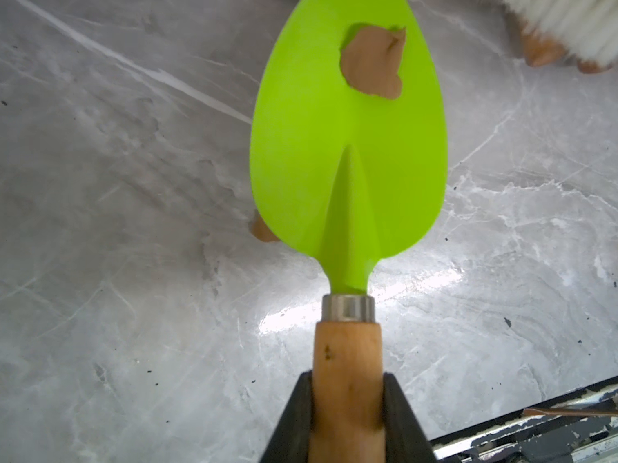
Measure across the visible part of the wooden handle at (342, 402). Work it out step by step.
Real span ≈ 1.9 cm
Edge pixels: (313, 402), (382, 402)
Span in the image = 382 - 313 = 69 px
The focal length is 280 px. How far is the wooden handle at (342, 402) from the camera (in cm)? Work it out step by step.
Distance = focal length * real span / span in the image = 280 * 1.9 / 69 = 7.7 cm
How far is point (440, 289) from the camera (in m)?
0.196
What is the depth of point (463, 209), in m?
0.189
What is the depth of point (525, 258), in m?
0.204
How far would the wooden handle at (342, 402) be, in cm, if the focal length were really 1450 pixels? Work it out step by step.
Distance = focal length * real span / span in the image = 1450 * 1.9 / 69 = 39.9 cm
